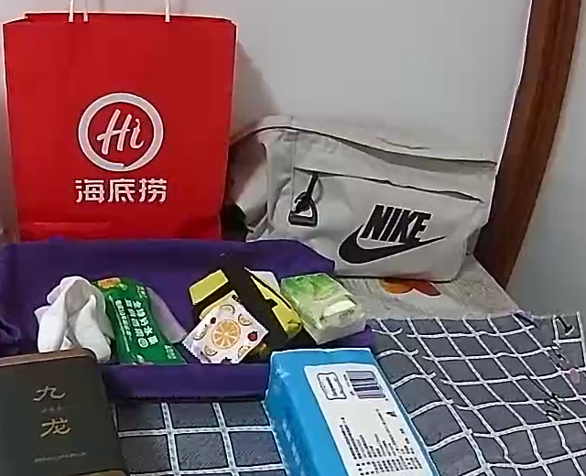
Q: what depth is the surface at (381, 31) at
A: 72.5 cm.
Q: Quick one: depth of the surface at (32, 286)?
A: Depth: 52.6 cm.
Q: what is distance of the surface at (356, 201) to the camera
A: The surface at (356, 201) sits about 65.2 cm away.
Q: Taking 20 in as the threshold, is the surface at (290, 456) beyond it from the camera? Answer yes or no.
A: no
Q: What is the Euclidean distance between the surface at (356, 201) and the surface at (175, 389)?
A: That's roughly 32.4 cm.
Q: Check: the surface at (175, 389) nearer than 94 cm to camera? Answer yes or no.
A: yes
